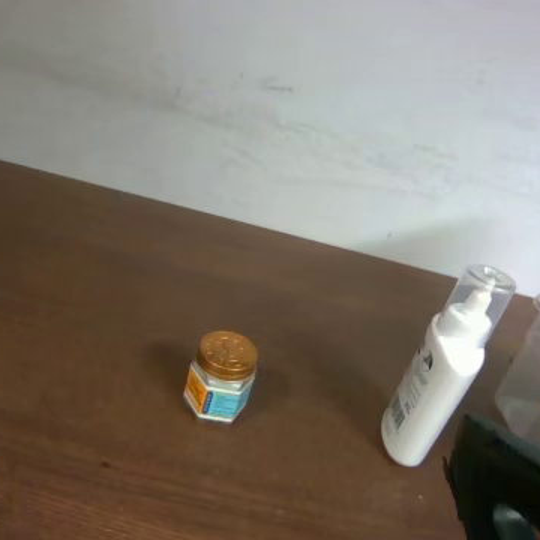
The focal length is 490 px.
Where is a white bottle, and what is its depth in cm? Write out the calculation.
Location: (447, 360)
Opposite edges: (417, 351), (472, 379)
Apparent span = sqrt((472 - 417)^2 + (379 - 351)^2) = 62 px
Real span ≈ 3.6 cm
Depth = focal length * real span / apparent span = 490 * 3.6 / 62 = 28.5 cm
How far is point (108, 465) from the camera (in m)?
0.286
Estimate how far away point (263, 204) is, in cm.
63.0
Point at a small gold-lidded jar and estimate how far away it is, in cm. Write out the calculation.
Location: (221, 380)
Opposite edges: (210, 419), (232, 331)
Apparent span = sqrt((232 - 210)^2 + (419 - 331)^2) = 91 px
Real span ≈ 6.0 cm
Depth = focal length * real span / apparent span = 490 * 6.0 / 91 = 32.3 cm
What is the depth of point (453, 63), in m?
0.526
